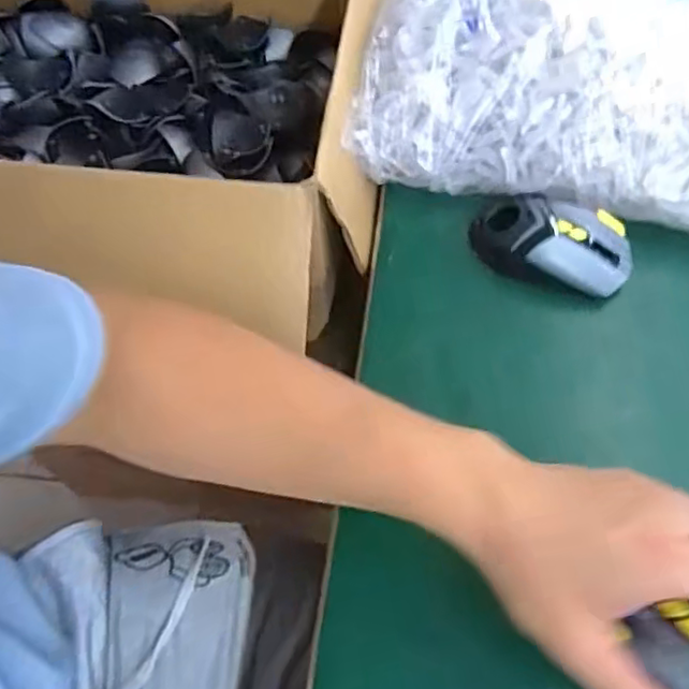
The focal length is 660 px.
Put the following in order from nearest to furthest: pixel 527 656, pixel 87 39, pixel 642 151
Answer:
pixel 527 656 → pixel 642 151 → pixel 87 39

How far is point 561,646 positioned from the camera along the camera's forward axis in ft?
0.99

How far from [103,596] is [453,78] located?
1.481 feet

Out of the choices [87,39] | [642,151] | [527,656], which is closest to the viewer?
[527,656]

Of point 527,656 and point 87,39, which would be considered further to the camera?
point 87,39

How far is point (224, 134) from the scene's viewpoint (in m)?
0.63

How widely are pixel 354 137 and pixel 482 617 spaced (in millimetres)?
326

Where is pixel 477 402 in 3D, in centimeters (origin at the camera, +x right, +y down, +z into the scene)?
(9.0, 3.7, 43.1)

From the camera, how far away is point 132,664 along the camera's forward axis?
1.607 ft

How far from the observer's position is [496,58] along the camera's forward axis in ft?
1.59

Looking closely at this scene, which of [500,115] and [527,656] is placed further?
[500,115]

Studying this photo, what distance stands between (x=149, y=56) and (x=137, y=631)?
54.2cm

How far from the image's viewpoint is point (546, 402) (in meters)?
0.43

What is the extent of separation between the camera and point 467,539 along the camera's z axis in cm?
32.2

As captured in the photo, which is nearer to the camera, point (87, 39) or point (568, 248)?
point (568, 248)

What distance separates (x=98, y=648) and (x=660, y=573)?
36.6 centimetres

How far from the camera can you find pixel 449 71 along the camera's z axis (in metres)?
0.50

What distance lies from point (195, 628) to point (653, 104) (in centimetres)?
50.5

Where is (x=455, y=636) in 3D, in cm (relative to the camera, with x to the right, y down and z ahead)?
(6.4, 15.7, 37.1)

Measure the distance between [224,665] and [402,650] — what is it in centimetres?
18.0

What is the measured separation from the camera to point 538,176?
0.48 m

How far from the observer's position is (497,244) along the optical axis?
1.561 ft

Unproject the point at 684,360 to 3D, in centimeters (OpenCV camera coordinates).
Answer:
(24.4, 1.1, 44.3)
